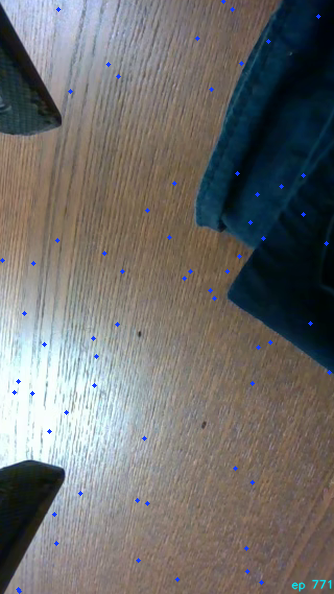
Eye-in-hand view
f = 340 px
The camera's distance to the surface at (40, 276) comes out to 19 centimetres.
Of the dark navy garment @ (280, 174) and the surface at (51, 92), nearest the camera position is the dark navy garment @ (280, 174).
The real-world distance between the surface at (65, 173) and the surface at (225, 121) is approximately 9 centimetres.
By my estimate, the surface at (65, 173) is 17 centimetres from the camera.
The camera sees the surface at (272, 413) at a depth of 15 centimetres.
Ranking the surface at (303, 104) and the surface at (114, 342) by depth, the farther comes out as the surface at (114, 342).
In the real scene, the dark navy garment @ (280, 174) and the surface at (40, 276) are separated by 14 centimetres, point to point.
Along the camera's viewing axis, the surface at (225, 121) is 11 centimetres out.
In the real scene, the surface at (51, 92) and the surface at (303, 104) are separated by 13 centimetres, point to point.
